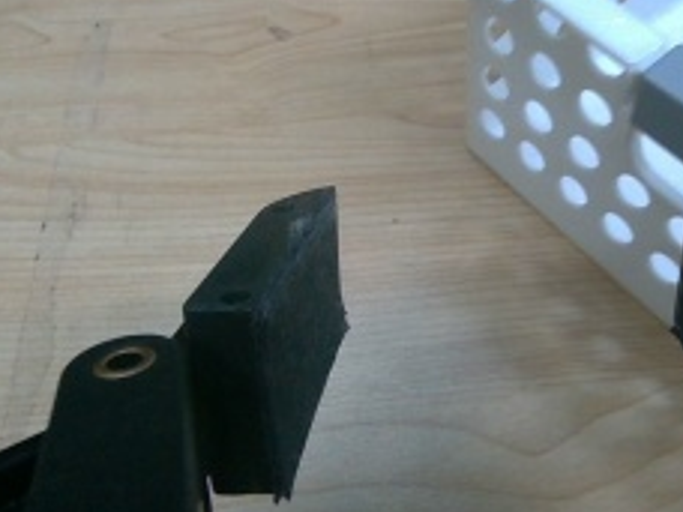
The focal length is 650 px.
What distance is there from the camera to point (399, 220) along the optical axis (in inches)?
7.40

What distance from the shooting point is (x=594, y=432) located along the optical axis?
150 mm

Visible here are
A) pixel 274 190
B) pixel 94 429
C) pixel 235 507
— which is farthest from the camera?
pixel 274 190

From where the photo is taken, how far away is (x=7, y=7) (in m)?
0.254

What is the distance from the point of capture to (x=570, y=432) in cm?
15.1

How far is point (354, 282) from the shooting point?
0.179 metres

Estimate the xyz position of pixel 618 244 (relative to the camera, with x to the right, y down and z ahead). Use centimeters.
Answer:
(7.0, -0.3, 15.6)

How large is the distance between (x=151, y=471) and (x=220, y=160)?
15.7 centimetres

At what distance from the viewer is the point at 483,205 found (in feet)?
0.614

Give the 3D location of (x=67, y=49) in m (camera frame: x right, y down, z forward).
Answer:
(-0.093, -0.072, 0.240)

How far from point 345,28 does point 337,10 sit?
11mm

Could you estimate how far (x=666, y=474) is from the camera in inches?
5.61

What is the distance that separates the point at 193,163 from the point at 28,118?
59 millimetres

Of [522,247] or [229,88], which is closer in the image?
[522,247]

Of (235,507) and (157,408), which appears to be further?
(235,507)

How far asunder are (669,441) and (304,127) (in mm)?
139

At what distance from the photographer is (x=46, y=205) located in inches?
8.06

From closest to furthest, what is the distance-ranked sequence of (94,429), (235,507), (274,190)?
(94,429), (235,507), (274,190)

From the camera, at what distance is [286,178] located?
20.0cm

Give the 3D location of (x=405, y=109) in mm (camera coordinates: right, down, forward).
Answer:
(21, -48, 210)

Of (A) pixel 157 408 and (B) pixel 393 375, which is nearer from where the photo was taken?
(A) pixel 157 408

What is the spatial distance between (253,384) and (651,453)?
11.3 centimetres
